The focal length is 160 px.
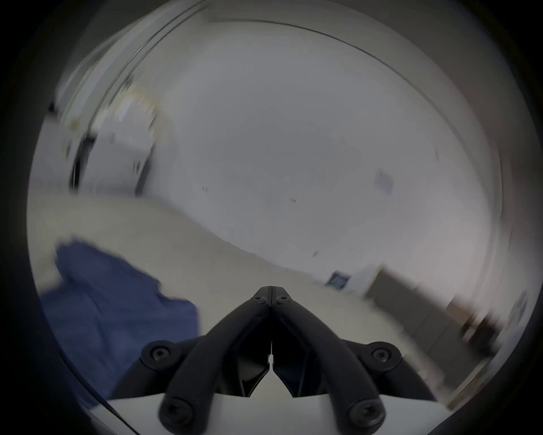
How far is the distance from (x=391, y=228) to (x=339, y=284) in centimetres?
69.3

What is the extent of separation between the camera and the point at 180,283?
423mm

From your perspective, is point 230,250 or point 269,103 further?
point 269,103

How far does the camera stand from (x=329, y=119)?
112.1 cm

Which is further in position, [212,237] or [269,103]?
[269,103]

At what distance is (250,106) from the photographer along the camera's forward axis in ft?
3.656

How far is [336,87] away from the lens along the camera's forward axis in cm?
109.0

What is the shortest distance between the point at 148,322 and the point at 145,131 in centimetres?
133.6

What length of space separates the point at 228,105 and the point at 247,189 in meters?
0.767

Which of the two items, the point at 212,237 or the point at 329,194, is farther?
the point at 329,194

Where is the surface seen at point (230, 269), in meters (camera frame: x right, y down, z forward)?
(-0.192, 0.237, 0.705)

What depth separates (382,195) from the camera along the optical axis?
1.171 metres

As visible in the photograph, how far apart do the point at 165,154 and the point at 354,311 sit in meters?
1.858

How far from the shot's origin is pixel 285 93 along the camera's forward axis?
3.618ft

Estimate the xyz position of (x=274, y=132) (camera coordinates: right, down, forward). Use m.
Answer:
(0.021, -0.659, 1.133)

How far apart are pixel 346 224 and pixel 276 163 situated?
2.377ft

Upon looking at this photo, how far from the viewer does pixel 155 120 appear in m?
1.108

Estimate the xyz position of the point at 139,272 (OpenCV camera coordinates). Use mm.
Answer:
(-371, 153, 333)

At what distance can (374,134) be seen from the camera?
3.701 ft

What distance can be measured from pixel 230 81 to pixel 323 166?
3.803 feet

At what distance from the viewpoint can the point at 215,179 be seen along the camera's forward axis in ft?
3.784
